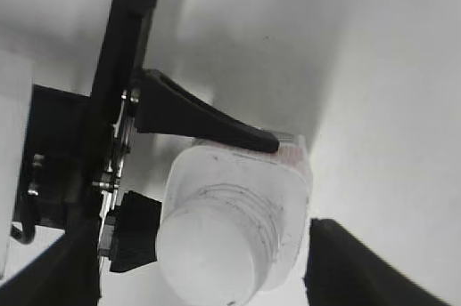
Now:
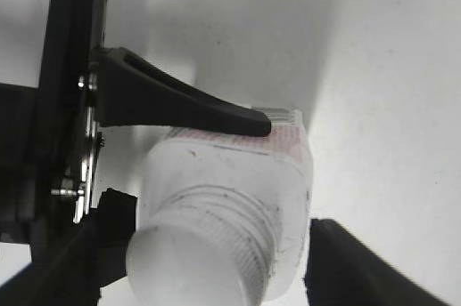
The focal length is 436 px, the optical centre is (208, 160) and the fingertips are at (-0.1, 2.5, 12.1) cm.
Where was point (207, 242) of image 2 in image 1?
[227, 223]
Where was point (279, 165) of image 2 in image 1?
[285, 174]
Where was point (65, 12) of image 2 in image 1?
[118, 36]
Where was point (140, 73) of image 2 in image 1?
[173, 91]
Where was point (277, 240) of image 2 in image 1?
[280, 234]
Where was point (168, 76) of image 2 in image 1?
[193, 96]
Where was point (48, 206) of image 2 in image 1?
[86, 197]
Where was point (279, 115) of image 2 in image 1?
[285, 137]
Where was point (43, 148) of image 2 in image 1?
[88, 147]
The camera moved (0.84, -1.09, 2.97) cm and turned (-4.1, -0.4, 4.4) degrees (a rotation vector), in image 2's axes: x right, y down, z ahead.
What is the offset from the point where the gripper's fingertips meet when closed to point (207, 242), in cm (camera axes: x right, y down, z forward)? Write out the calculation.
Same point in image 1: (227, 223)
Lens distortion: small
Without the rotation = (227, 223) rotated by (4.1, 0.4, -4.4) degrees = (233, 190)
Disparity in y = 190 − 242 = -52 px
Pixels from centre = 190 − 160 = 30 px
Depth = (focal length × move down − pixels from centre × move ahead) / disparity = (436 × (-1.09) − 30 × 2.97) / (-52) = (-475.24 − 89.1) / (-52) = -564.34 / (-52) = 10.9 cm
Right of the camera = (x − centre x) × depth / focal length = (207 − 208) × 10.9 / 436 = 0.0 cm
Down from the camera = (y − centre y) × depth / focal length = (242 − 160) × 10.9 / 436 = 2.1 cm
From the fingertips = (right, down, depth) − fingertips = (0.0, 2.1, 10.9) − (-0.1, 2.5, 12.1) = (0.1, -0.4, -1.2) cm
Would closing now pinch that exact spot? maybe
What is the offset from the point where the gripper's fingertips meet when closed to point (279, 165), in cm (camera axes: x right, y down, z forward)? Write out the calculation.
Same point in image 1: (285, 174)
Lens distortion: small
Without the rotation = (285, 174) rotated by (4.1, 0.4, -4.4) degrees = (288, 137)
Disparity in y = 137 − 165 = -28 px
Pixels from centre = 137 − 160 = -23 px
Depth = (focal length × move down − pixels from centre × move ahead) / disparity = (436 × (-1.09) − (-23) × 2.97) / (-28) = (-475.24 − (-68.31)) / (-28) = -406.93 / (-28) = 14.5 cm
Right of the camera = (x − centre x) × depth / focal length = (279 − 208) × 14.5 / 436 = 2.4 cm
Down from the camera = (y − centre y) × depth / focal length = (165 − 160) × 14.5 / 436 = 0.2 cm
From the fingertips = (right, down, depth) − fingertips = (2.4, 0.2, 14.5) − (-0.1, 2.5, 12.1) = (2.5, -2.3, 2.4) cm
Would closing now pinch that exact spot? no
